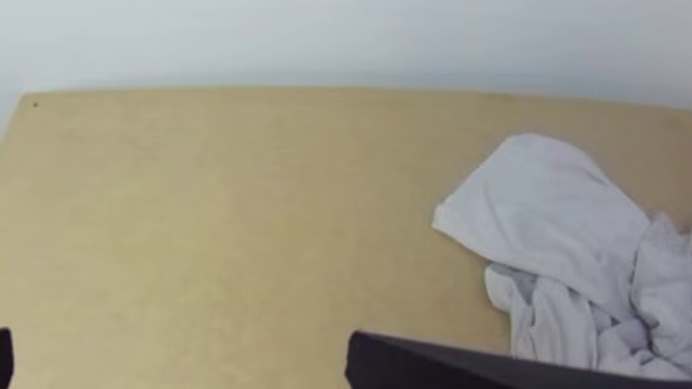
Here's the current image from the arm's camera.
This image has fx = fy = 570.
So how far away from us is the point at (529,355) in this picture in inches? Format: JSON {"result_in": 17.3}
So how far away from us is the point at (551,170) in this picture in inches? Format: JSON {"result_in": 23.1}
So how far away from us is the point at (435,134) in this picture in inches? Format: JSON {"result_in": 25.2}
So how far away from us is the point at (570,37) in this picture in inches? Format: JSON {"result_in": 28.3}
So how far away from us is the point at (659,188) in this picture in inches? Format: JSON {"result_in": 25.0}
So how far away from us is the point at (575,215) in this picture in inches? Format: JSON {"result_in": 21.8}
